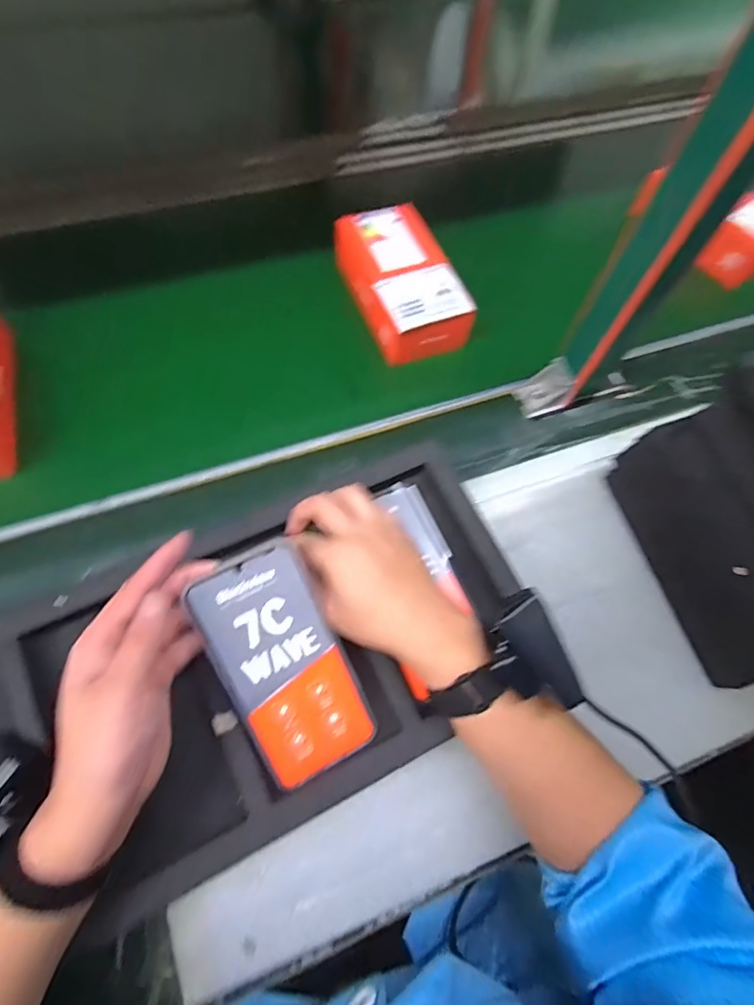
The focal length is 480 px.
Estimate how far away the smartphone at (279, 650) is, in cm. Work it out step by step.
Edge pixels: (232, 559), (328, 769)
Actual span across the line of sight ≈ 15.7 cm
Span in the image = √((328 - 232)² + (769 - 559)²) = 231 px
Distance = focal length · actual span / span in the image = 480 · 15.7 / 231 = 32.6 cm
